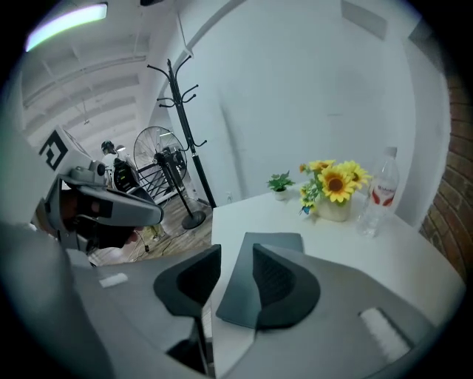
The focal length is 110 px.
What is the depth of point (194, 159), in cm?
78.8
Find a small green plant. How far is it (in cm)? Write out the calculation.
Pixel: (278, 183)
Endpoints: (267, 186), (289, 178)
Apparent size = sqrt((289 - 267)^2 + (186 - 178)^2) = 23 px
True size: about 8.8 cm
Distance = focal length * true size / apparent size = 110 * 8.8 / 23 = 42.1 cm
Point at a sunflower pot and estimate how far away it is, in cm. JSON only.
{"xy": [330, 211], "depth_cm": 25.8}
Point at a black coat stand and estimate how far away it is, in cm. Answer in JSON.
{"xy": [178, 101], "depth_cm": 59.6}
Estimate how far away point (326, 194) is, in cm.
22.6
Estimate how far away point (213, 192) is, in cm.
158.4
